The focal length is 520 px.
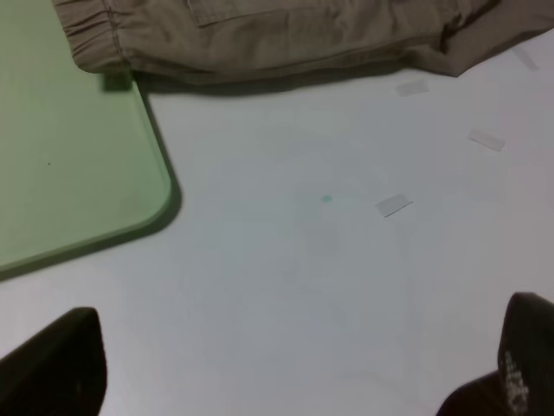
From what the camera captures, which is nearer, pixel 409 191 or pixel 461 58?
pixel 409 191

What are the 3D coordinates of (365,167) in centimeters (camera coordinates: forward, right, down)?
(43.0, 7.3, -3.1)

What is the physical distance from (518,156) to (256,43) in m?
0.238

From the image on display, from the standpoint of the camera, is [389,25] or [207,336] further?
[389,25]

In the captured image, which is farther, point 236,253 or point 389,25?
point 389,25

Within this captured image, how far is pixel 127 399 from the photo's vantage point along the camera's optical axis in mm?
329

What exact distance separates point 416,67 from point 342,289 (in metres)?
0.235

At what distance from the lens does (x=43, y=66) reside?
0.477m

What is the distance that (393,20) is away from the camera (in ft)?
1.535

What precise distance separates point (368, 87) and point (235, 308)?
24.0 cm

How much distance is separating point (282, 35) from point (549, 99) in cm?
24.5

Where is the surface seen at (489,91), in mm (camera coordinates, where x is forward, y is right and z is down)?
(479, 192, -103)

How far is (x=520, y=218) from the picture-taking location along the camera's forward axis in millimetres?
407

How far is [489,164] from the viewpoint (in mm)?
434

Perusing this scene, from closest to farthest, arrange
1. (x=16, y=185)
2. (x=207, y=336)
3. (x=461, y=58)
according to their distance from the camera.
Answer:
(x=207, y=336) < (x=16, y=185) < (x=461, y=58)

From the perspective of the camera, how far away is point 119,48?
42.1cm

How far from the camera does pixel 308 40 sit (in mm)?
461

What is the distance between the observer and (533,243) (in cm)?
39.6

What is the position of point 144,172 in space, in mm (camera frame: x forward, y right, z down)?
(417, -104, -26)

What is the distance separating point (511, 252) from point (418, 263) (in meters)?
0.070

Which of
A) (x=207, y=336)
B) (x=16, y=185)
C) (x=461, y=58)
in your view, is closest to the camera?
(x=207, y=336)

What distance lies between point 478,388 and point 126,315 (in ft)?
0.764

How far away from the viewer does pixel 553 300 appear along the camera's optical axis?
37.3 cm
